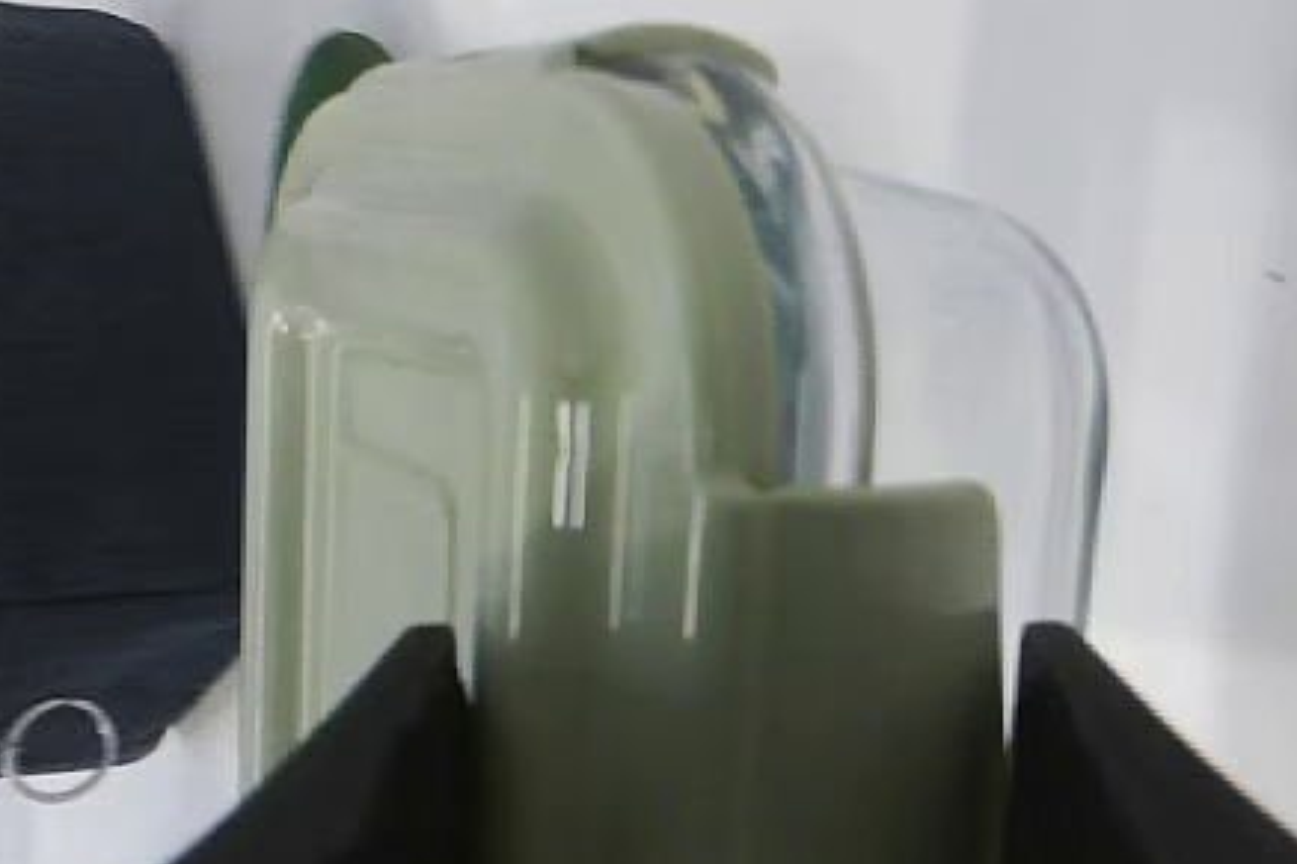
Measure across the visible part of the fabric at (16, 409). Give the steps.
Actual size ≈ 22.9 cm
Edges: (16, 7), (16, 714)
Size in pixels = 714 - 7 = 707 px
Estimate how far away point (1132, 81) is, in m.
0.236
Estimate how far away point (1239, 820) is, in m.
0.087
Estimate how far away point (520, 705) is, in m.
0.111
